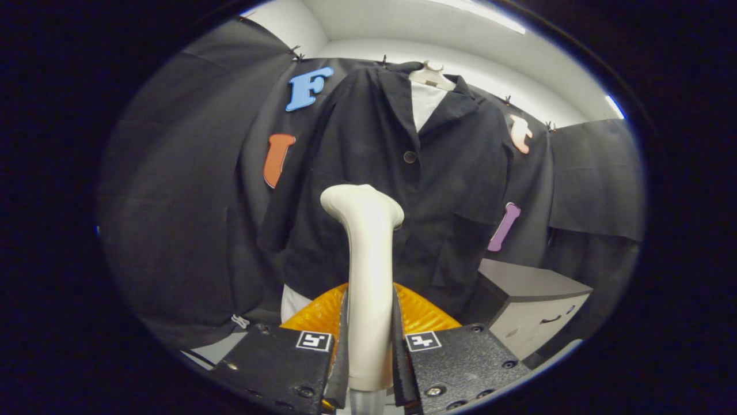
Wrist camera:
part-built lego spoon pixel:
Not in frame.
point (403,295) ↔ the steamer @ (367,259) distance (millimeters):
40
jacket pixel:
(374,173)
